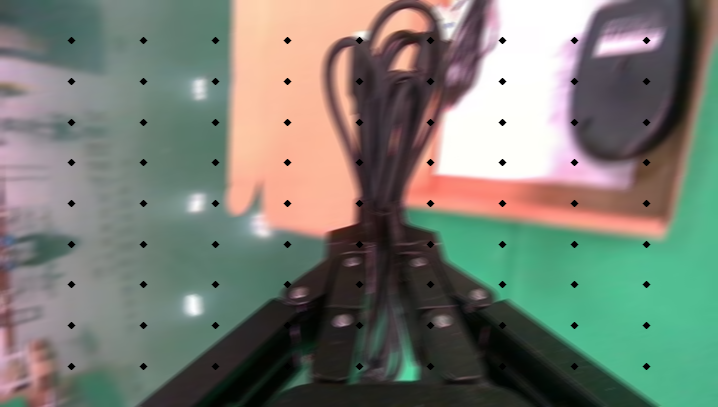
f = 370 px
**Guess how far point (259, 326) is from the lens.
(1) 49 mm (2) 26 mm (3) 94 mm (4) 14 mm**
(3)

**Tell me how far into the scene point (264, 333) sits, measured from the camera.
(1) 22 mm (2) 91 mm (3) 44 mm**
(2)

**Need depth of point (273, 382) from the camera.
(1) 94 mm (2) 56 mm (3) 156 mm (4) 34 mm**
(1)

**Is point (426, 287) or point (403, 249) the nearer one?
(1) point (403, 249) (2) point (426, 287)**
(2)

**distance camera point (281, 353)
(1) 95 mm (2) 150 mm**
(1)

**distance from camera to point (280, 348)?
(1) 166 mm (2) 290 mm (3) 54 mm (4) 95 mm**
(4)

